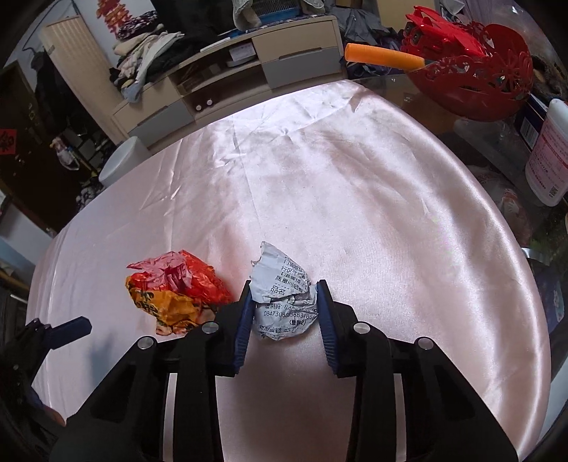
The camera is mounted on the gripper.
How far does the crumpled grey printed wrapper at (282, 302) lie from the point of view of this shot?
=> 0.109 m
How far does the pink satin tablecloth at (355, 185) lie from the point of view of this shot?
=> 0.164 m
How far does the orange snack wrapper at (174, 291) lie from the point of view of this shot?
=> 0.114 m
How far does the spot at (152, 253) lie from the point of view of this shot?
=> 0.193 m
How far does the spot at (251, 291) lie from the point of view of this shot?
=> 0.110 m
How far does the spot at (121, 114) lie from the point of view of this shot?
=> 0.963 m
